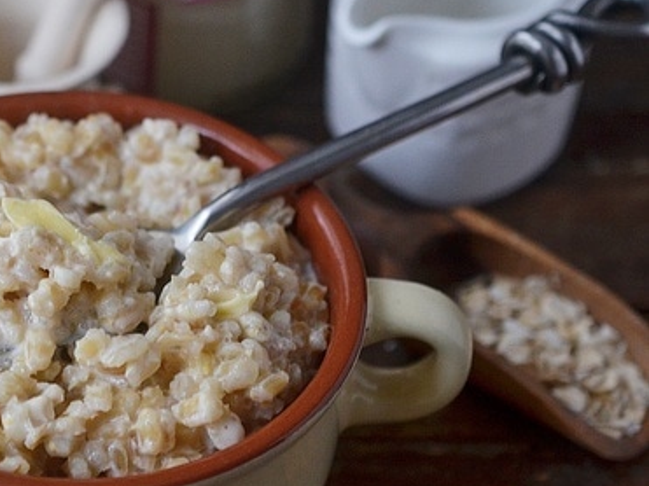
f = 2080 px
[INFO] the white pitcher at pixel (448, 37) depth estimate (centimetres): 57
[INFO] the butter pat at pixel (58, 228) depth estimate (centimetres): 45
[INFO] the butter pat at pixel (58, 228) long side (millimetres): 30
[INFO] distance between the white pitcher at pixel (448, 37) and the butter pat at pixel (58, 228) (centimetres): 16
